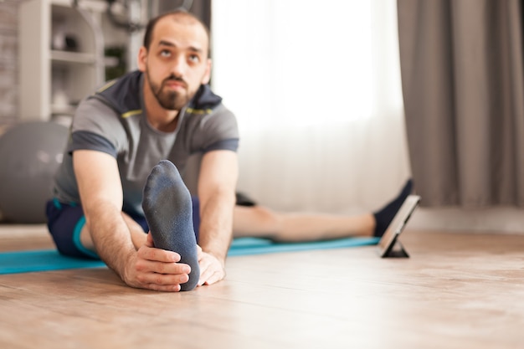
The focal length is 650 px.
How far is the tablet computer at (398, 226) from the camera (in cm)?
192.9
